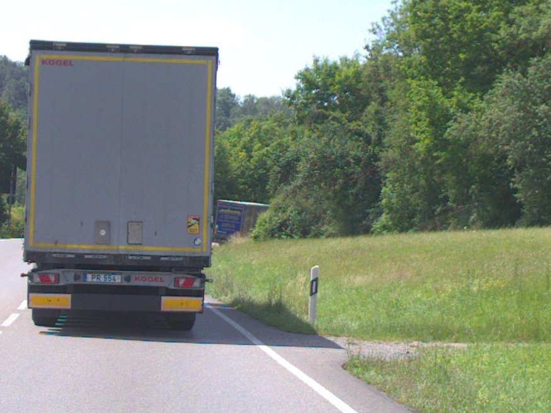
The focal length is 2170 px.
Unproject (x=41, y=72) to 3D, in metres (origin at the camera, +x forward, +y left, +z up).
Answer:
(28.07, 3.04, 1.73)

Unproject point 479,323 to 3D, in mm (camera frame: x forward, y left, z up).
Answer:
(32303, -3024, -1724)

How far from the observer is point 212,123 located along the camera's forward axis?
93.8ft

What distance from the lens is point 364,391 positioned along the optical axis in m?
20.7

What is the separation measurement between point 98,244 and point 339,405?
10.2 m

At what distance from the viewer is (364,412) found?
18407 millimetres

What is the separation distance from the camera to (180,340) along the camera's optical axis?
29.0 meters

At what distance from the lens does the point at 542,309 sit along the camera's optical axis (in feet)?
109

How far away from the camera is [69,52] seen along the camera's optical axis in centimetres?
2844

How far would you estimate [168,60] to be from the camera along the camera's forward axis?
30.6 metres

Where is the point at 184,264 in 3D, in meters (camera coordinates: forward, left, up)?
(28.59, 1.20, -0.77)

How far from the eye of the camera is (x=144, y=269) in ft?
105

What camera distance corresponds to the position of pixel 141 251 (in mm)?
28528
